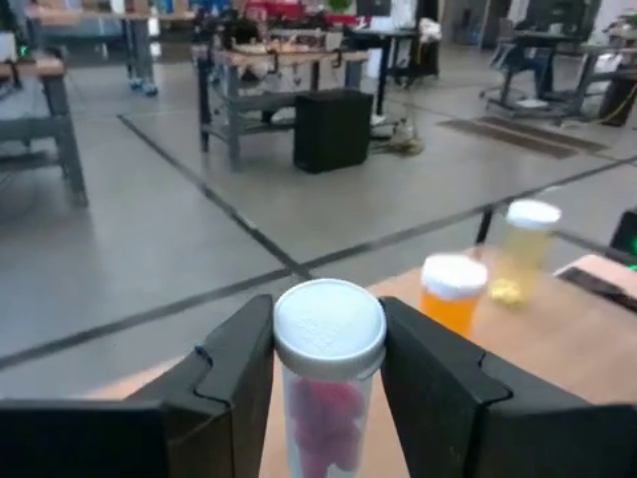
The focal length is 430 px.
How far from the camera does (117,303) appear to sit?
178.9 centimetres

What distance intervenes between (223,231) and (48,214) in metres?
1.07

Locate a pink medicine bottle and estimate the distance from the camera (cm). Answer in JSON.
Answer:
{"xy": [328, 365], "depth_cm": 9.0}

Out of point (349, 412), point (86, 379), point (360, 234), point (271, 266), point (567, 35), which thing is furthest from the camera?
point (567, 35)

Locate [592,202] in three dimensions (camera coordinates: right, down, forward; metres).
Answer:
(1.857, -0.246, 3.013)

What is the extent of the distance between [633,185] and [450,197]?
4.963ft

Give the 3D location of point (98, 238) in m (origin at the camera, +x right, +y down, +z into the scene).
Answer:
(-1.181, -0.003, 2.237)

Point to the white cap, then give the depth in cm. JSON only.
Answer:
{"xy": [328, 329], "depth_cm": 9.5}

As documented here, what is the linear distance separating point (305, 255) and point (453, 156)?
212.5 centimetres

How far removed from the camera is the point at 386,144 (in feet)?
12.44

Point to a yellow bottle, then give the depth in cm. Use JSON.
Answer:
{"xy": [526, 246], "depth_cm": 25.4}

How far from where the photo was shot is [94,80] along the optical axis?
17.062 ft

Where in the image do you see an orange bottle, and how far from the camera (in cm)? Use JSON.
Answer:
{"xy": [451, 292], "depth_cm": 17.9}

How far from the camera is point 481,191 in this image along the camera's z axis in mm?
3067

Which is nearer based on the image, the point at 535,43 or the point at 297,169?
the point at 297,169

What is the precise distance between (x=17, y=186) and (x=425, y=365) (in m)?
3.35

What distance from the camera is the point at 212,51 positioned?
121.90 inches

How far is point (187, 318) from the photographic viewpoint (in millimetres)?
1743

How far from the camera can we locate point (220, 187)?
9.518 feet

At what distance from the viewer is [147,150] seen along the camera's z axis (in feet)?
11.41

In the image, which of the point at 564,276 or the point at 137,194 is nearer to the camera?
the point at 564,276
